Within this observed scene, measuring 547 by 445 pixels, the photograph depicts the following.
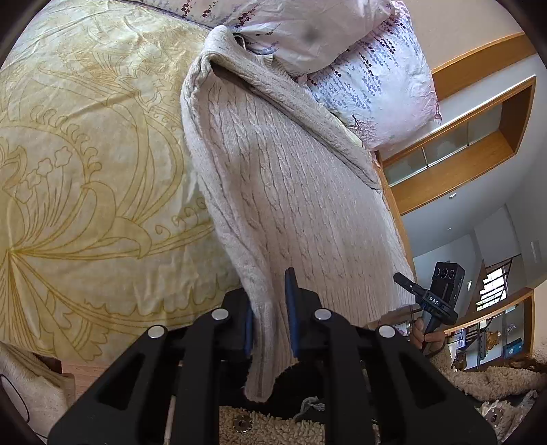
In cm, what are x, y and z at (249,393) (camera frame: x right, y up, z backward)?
(-1.2, -8.7, -8.2)

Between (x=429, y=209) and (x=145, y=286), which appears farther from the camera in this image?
(x=429, y=209)

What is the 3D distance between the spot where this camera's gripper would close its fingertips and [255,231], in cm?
3.2

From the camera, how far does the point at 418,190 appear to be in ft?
5.039

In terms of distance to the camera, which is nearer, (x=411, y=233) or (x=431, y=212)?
(x=431, y=212)

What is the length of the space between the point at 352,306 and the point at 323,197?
4.85 inches

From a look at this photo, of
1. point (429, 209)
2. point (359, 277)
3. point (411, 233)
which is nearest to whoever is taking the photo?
point (359, 277)

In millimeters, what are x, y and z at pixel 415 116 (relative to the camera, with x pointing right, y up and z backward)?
(453, 338, -489)

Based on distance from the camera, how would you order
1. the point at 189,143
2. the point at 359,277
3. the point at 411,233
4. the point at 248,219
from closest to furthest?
the point at 189,143 < the point at 248,219 < the point at 359,277 < the point at 411,233

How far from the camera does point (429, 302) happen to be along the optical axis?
267 millimetres

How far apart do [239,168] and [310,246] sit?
86 mm

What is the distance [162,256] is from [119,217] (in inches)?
1.15

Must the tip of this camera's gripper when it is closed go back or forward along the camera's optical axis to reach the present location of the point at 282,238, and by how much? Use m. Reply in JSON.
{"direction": "forward", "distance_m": 0.024}

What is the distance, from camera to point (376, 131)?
1.784 ft

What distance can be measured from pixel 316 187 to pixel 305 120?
11.2 cm

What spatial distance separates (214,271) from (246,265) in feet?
0.078

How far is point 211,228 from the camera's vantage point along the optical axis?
0.118 meters

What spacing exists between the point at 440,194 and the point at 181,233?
6.488 ft

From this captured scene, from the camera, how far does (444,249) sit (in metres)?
2.895

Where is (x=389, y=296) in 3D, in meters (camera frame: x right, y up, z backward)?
(0.183, -0.115, -0.279)

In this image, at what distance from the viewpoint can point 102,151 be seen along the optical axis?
8.2 centimetres

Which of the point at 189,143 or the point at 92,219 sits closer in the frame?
the point at 92,219

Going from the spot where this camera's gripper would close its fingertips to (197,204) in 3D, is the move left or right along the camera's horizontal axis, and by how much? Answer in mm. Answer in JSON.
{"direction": "left", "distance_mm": 43}

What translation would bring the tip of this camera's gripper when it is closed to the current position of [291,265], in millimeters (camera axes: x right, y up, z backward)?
(13, 5, -16)

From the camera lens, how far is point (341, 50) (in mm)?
338

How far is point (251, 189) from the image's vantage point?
15.0 cm

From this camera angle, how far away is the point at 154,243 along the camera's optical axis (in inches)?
3.56
